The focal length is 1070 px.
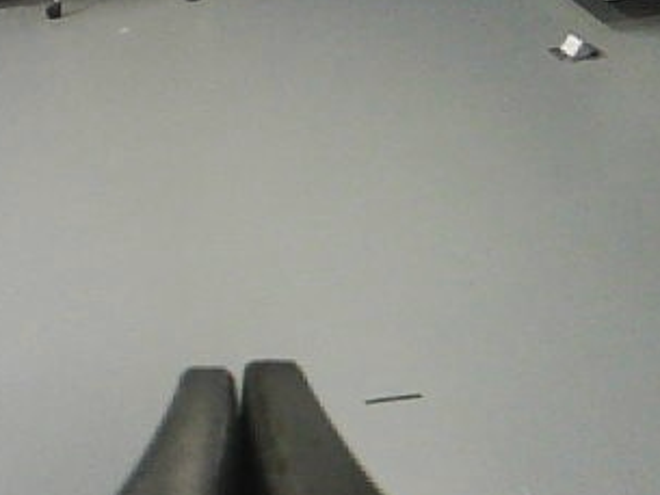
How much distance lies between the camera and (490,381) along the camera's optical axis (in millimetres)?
1709

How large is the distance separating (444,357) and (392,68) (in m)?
1.313

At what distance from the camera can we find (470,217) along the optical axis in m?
2.159

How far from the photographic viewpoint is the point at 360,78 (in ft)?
9.367

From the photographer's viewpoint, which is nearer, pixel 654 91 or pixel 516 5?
pixel 654 91

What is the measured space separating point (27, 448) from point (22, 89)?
1.617 metres

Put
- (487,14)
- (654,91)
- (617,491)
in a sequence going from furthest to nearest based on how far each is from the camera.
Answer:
(487,14), (654,91), (617,491)

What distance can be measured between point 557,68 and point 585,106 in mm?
256

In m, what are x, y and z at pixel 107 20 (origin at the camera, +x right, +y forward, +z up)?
(-0.748, 3.498, 0.763)

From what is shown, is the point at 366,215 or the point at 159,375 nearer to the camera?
the point at 159,375

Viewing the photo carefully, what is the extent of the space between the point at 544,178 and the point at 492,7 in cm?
114.7

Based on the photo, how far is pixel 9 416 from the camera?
1704 mm

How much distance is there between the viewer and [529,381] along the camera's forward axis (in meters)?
1.703

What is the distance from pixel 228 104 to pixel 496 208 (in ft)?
2.918

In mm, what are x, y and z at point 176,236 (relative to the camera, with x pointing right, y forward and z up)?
(-316, 2181, 21)

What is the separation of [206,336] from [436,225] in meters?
0.546

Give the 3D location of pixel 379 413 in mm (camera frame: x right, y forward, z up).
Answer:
(73, 1657, -252)

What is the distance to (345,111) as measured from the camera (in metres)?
2.670

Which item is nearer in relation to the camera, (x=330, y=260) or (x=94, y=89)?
(x=330, y=260)

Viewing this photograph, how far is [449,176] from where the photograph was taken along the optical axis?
2328mm

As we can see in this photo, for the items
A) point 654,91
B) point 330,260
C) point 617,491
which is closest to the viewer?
point 617,491

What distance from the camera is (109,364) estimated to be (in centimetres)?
180.7

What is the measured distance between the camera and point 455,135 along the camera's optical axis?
2504 mm
